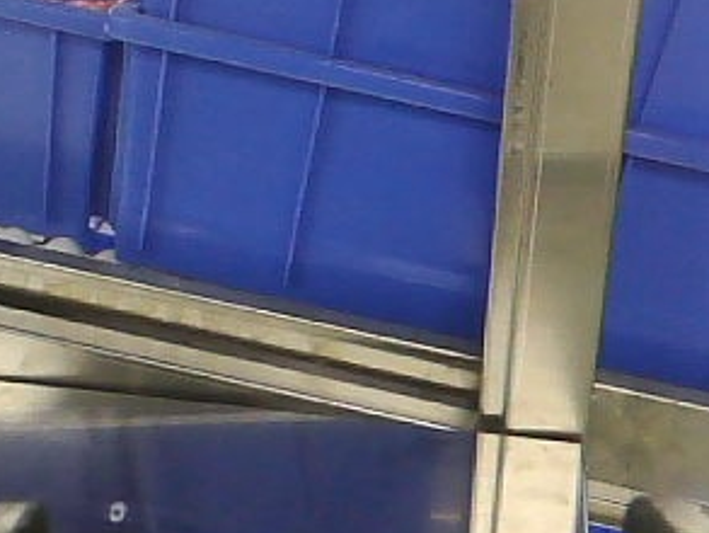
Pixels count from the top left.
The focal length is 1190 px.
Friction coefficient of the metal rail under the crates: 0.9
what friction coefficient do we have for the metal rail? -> 0.9
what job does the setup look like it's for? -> Probably moving or handling plastic crates
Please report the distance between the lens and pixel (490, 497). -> About 26.1 inches
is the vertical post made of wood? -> No, the vertical post is shiny metal.
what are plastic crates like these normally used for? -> They're normally used to hold and carry goods.
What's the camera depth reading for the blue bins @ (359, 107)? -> About 28.1 inches
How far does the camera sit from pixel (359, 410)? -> About 29.2 inches
